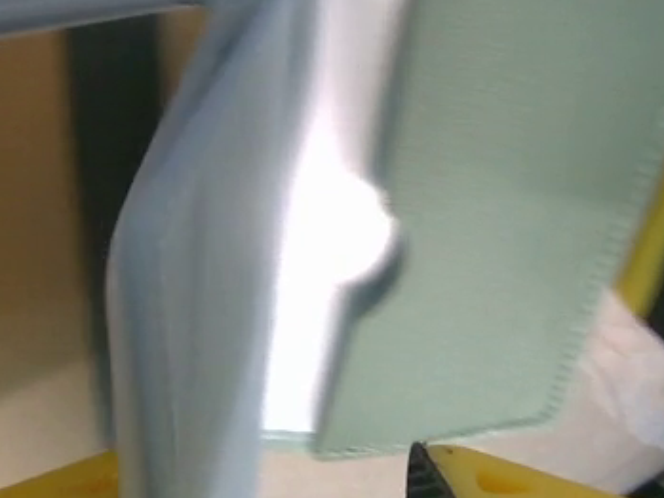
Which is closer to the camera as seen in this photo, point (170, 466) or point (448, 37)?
point (170, 466)

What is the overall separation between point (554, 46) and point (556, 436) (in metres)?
0.22

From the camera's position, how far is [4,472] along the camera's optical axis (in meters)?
0.12

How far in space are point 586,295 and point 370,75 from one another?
0.06 metres

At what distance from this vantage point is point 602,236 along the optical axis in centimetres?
12.8

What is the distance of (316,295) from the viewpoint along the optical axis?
0.13m

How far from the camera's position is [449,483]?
0.257 ft

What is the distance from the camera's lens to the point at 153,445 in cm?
7.2

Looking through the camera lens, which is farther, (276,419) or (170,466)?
(276,419)

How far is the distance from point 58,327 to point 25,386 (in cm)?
1.1

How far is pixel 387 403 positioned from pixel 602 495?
0.07 meters

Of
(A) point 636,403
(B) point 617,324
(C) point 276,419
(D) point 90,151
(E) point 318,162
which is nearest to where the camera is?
(D) point 90,151

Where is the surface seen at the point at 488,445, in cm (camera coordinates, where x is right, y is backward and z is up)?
(5.1, -25.2, -6.4)

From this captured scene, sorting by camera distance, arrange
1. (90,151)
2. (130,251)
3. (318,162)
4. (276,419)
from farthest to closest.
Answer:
(276,419) → (318,162) → (90,151) → (130,251)

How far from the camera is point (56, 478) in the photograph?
0.255 ft

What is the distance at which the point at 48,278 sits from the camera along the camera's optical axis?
104 millimetres

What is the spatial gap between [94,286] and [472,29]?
6.6 centimetres

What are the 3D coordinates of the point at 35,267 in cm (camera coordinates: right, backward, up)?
(-4.1, -10.2, -0.2)

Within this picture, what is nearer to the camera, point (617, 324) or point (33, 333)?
point (33, 333)

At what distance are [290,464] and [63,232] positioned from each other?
9.8 centimetres

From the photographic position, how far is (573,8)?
103 mm

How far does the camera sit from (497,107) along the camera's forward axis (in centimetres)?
11.0

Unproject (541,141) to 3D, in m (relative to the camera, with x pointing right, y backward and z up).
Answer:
(0.032, -0.115, 0.017)
